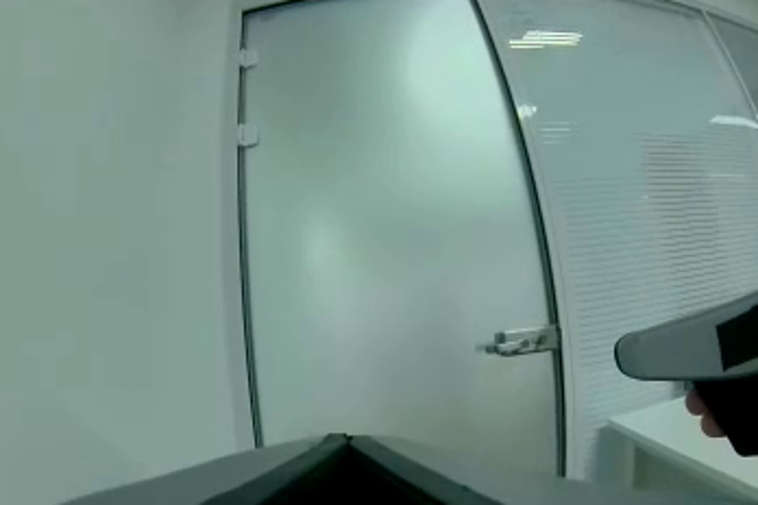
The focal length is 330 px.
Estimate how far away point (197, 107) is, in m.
1.01
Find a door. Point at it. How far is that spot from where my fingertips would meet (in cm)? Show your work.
Where the fingertips would meet: at (359, 430), depth ≈ 11.0 cm
Door: at (380, 229), depth ≈ 90.4 cm
Ahead = object depth - fingertip depth = 90.4 - 11.0 = 79.4 cm
Right of the fingertips ≈ 11.2 cm
Down from the fingertips ≈ -19.2 cm
Distance = sqrt(ahead^2 + right^2 + down^2) = sqrt(79.4^2 + 11.2^2 + (-19.2)^2) = 82.5 cm
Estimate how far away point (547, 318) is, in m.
0.81
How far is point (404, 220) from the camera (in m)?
0.90
